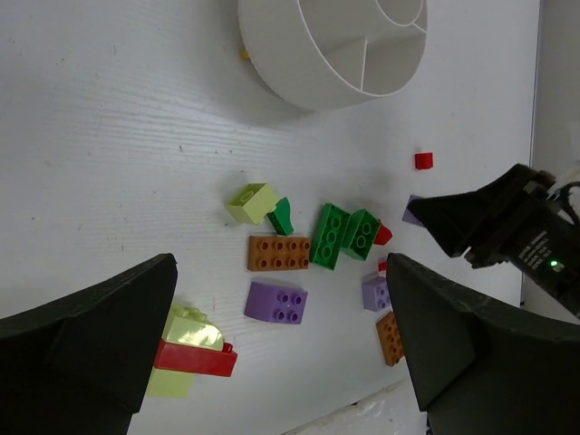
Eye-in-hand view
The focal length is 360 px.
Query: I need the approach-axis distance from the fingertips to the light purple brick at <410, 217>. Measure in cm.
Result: Around 17cm
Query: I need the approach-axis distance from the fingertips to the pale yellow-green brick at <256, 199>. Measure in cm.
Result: Around 12cm
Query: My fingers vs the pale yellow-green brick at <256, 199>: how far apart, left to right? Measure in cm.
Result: Left 2cm
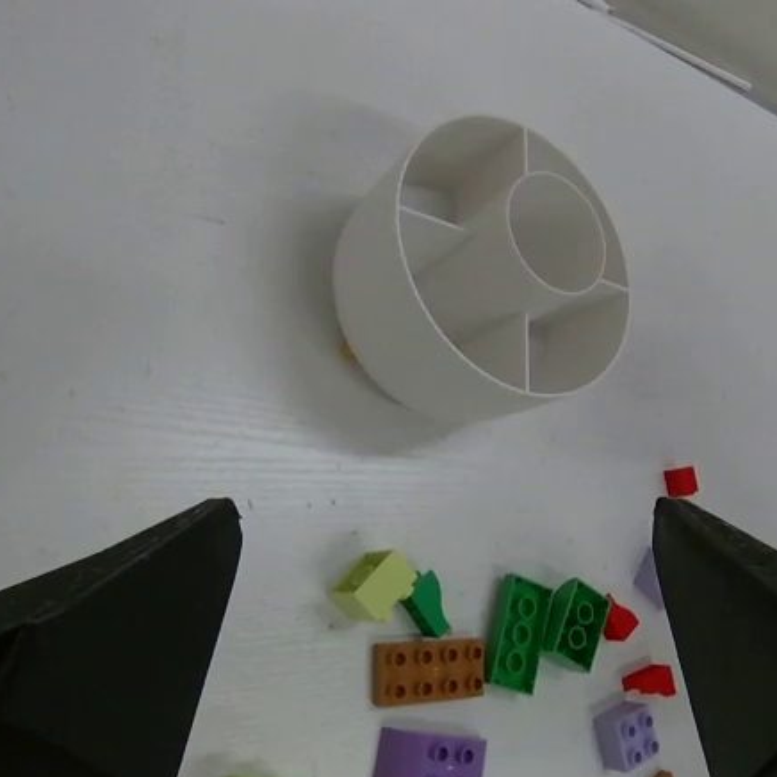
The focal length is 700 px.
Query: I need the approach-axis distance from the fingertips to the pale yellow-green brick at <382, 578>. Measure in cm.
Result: Around 8cm
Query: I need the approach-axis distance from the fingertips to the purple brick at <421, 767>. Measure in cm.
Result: Around 1cm
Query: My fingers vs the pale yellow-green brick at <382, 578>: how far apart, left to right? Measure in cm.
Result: Left 4cm
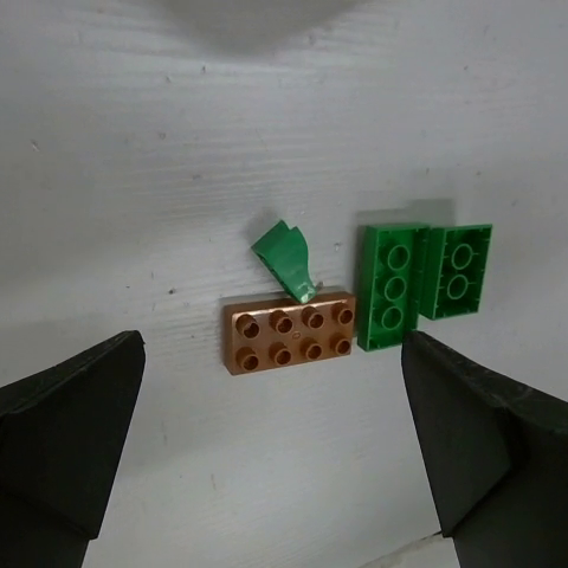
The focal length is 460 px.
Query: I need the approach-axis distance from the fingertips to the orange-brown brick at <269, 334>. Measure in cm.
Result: Around 4cm
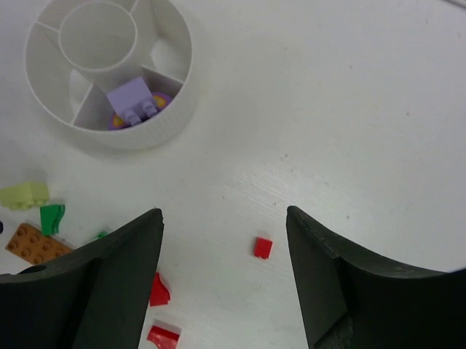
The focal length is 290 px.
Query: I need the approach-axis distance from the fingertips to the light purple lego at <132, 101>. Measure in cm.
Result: Around 11cm
